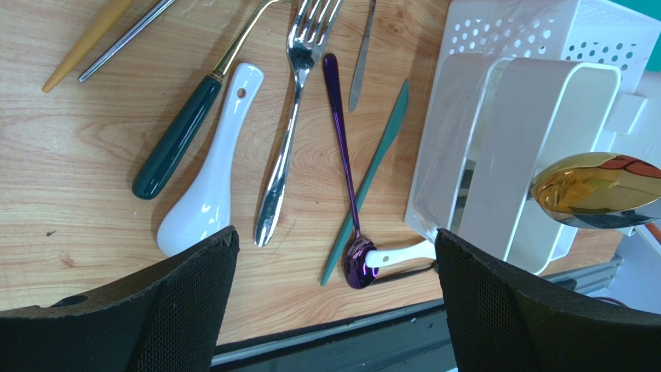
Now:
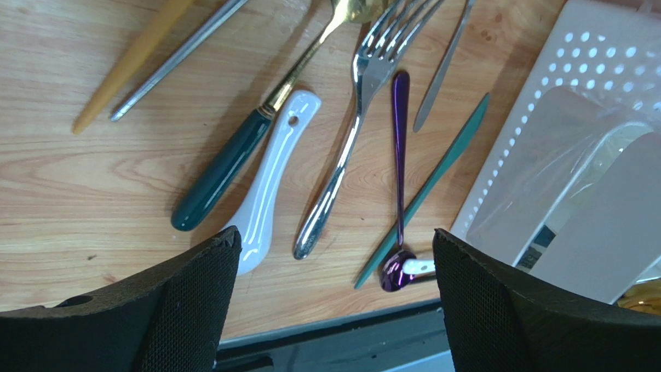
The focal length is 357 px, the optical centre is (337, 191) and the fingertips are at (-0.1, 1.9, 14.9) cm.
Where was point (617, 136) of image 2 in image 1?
[497, 68]
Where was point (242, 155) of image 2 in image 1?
[195, 120]
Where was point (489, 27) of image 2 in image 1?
[394, 21]
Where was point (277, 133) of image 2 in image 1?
[228, 104]
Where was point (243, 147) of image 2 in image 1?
[196, 111]
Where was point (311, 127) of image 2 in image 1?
[258, 101]
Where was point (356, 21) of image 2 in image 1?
[285, 6]
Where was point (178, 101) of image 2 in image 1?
[140, 70]
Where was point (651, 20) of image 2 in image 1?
out of view
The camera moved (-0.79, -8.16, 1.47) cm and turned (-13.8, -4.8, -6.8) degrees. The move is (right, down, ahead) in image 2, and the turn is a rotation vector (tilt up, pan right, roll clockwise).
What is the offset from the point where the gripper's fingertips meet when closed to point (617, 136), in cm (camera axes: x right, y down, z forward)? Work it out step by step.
Same point in image 1: (497, 68)
Lens distortion: small
With the camera's turn undone = (497, 68) rotated by (13.8, 4.8, 6.8) degrees = (578, -21)
Parallax in y = -21 - 136 = -157 px
Pixels from centre = -21 - 191 = -212 px
Depth = (focal length * move down - pixels from centre * move ahead) / parallax = (357 * (-8.16) - (-212) * 1.47) / (-157) = (-2913.12 - (-311.64)) / (-157) = -2601.48 / (-157) = 16.6 cm
Right of the camera: about 13.2 cm
Down from the camera: about -2.6 cm
From the fingertips = (right, down, depth) - fingertips = (13.2, -2.6, 16.6) - (-0.1, 1.9, 14.9) = (13.3, -4.5, 1.7) cm
Would the fingertips close on that exact spot? no
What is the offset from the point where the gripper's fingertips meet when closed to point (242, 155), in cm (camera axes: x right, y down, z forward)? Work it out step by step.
Same point in image 1: (195, 120)
Lens distortion: small
With the camera's turn undone = (195, 120) rotated by (13.8, 4.8, 6.8) degrees = (233, 12)
Parallax in y = 12 - 155 = -143 px
Pixels from centre = 12 - 191 = -179 px
Depth = (focal length * move down - pixels from centre * move ahead) / parallax = (357 * (-8.16) - (-179) * 1.47) / (-143) = (-2913.12 - (-263.13)) / (-143) = -2649.99 / (-143) = 18.5 cm
Right of the camera = (x - centre x) * depth / focal length = (242 - 337) * 18.5 / 357 = -4.9 cm
Down from the camera = (y - centre y) * depth / focal length = (155 - 191) * 18.5 / 357 = -1.9 cm
From the fingertips = (right, down, depth) - fingertips = (-4.9, -1.9, 18.5) - (-0.1, 1.9, 14.9) = (-4.8, -3.8, 3.6) cm
Would the fingertips close on that exact spot? no
